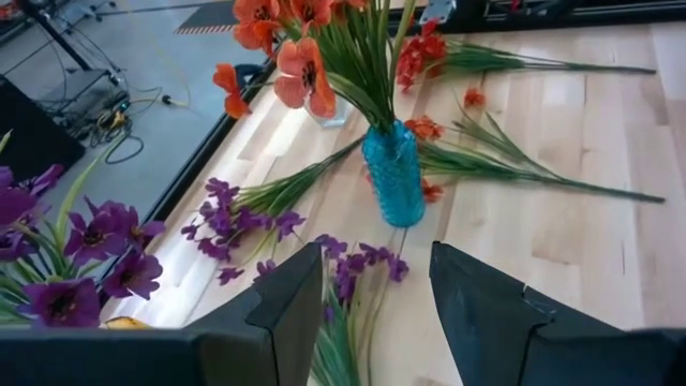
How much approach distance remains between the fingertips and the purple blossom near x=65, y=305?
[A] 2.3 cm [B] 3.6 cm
B
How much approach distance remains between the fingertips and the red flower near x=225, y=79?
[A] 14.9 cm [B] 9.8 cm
A
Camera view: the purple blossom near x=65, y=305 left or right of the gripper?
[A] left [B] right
A
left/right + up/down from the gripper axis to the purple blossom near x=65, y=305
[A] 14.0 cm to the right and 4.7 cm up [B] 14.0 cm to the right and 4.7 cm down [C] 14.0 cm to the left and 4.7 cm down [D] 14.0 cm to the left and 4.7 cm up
C
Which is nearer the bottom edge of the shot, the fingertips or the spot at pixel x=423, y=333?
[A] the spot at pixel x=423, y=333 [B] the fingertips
A
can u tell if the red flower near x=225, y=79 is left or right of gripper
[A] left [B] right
A
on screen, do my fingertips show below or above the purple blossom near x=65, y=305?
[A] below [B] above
B
